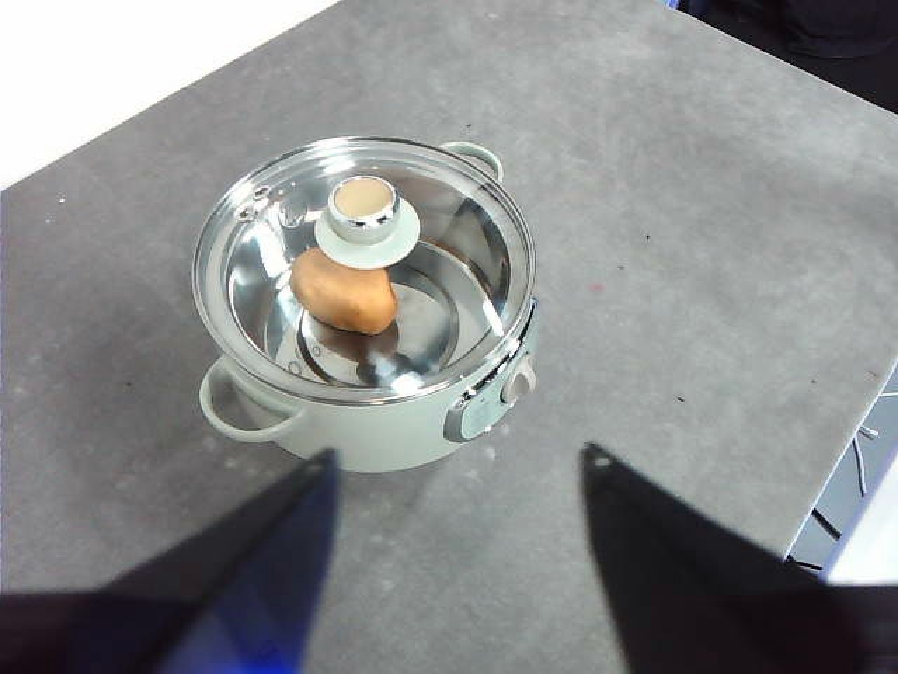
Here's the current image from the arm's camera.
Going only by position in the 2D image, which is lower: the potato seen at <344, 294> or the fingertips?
The fingertips are lower in the 2D image.
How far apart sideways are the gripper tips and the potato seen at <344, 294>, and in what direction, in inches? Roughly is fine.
3 inches to the left, more or less.
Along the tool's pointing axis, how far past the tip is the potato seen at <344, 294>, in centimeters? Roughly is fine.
Looks like 34 centimeters.
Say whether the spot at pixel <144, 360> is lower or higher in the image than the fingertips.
In the image, the spot at pixel <144, 360> appears higher than the fingertips.
